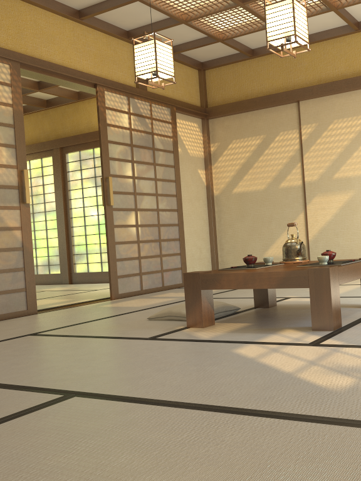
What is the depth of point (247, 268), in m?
3.832
